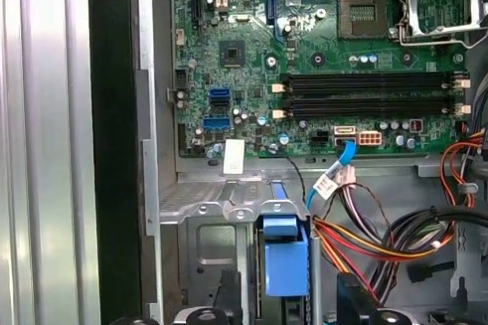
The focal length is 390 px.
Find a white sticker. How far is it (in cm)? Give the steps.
Pixel: (236, 146)
Opposite edges: (232, 174), (235, 139)
Size in the image = √((235 − 232)² + (174 − 139)²) = 35 px
True size ≈ 2.5 cm
Depth = focal length × true size / size in the image = 390 × 2.5 / 35 = 27.9 cm
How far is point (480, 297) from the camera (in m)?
0.293
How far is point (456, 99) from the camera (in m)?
0.318
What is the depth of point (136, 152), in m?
0.176
